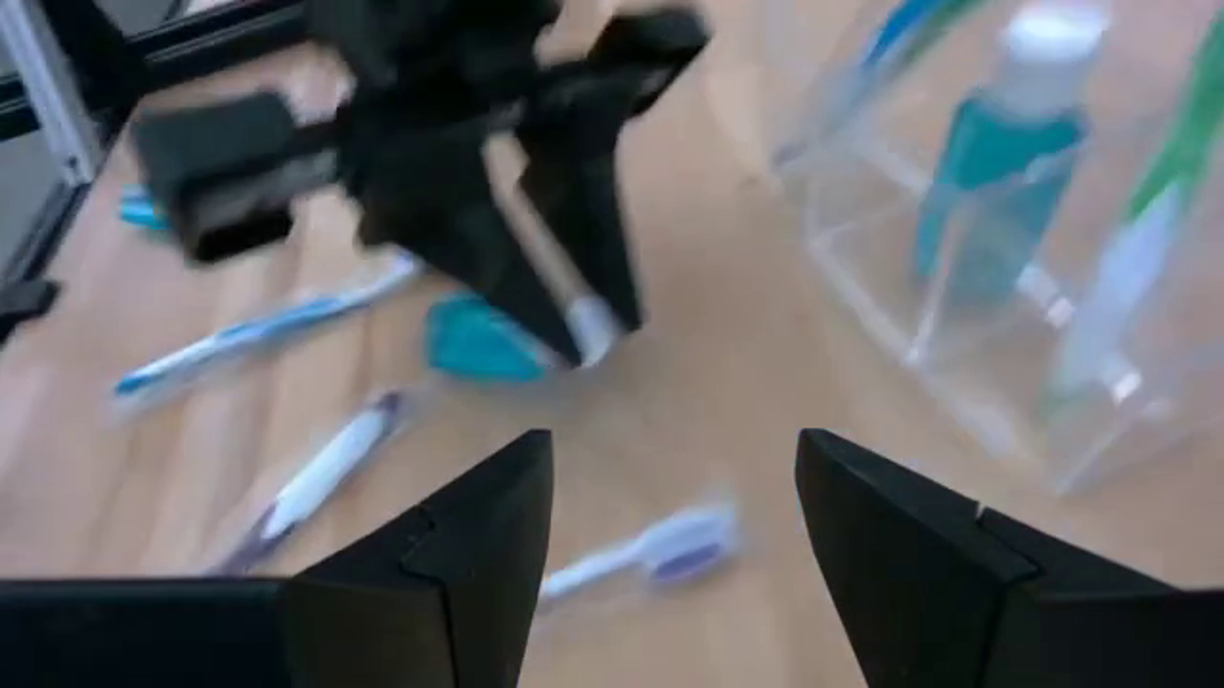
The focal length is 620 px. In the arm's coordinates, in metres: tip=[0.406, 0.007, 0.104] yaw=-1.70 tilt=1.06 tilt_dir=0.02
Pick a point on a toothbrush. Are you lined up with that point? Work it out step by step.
Toothbrush: pixel (685, 545)
Spot straight below the gripper: (736, 611)
Gap right in the image ≈ -0.012 m
Gap up in the image ≈ 0.019 m
Image right, in the arm's axes = (cos(yaw), sin(yaw)) = (cos(-1.70), sin(-1.70)) = (-0.129, -0.992)
Image up, in the arm's axes = (-sin(yaw), cos(yaw)) = (0.992, -0.129)
Move = gap right × image right + gap up × image up = -0.012 × (-0.129, -0.992) + 0.019 × (0.992, -0.129) = (0.020, 0.009) m
Target = tip + move = (0.406, 0.007) + (0.020, 0.009) = (0.426, 0.016) m
Distance to move = √(0.020² + 0.009²) = 0.022 m
Lined up (within 0.02 m)? 0.022 ≥ 0.02, so no
